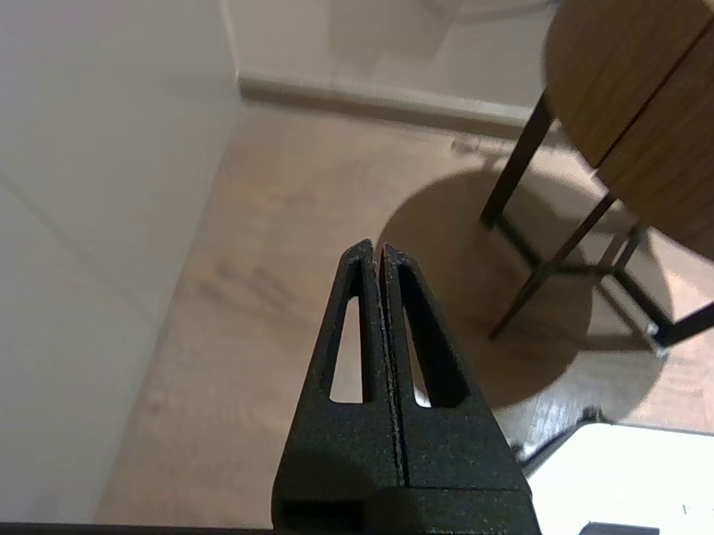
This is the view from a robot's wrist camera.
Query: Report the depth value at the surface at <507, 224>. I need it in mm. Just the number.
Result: 1019
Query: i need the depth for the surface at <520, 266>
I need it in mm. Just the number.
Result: 1017
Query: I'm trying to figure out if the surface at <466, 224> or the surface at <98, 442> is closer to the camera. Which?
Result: surface at <98, 442>
